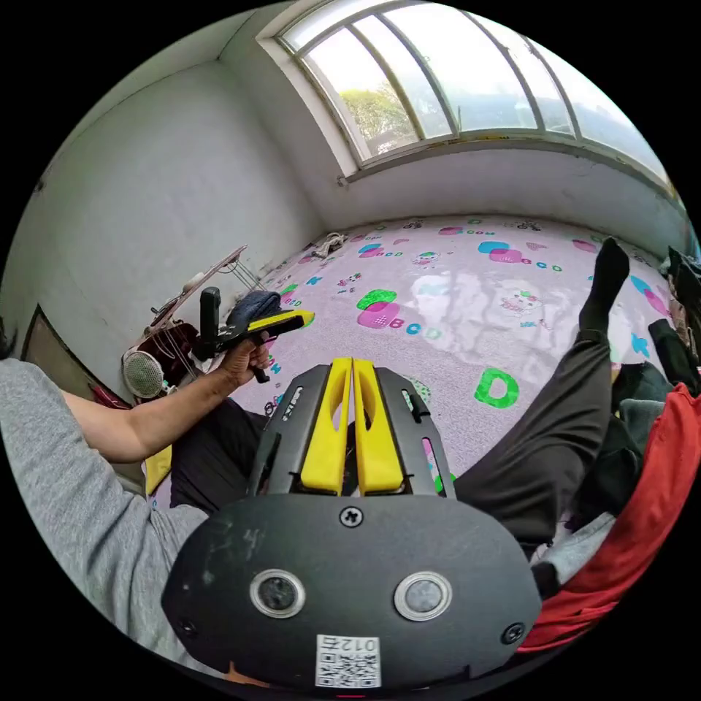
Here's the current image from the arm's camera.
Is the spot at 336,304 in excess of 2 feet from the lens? yes
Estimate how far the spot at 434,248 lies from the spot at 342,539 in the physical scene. 4.5 feet
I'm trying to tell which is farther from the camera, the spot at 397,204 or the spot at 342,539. the spot at 397,204
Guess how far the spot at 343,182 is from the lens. 5.7 feet
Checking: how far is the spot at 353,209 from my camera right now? 6.5 feet
